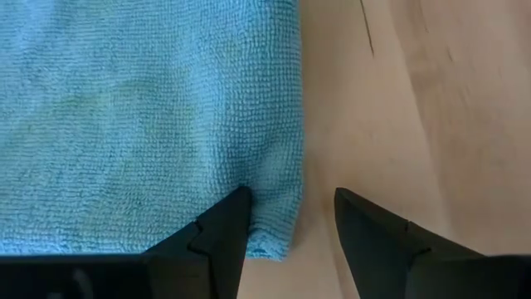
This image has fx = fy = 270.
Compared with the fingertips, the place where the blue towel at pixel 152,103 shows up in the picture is higher.
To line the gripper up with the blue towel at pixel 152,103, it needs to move 58 millimetres left.
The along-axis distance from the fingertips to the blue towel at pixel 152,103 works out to 14 millimetres.
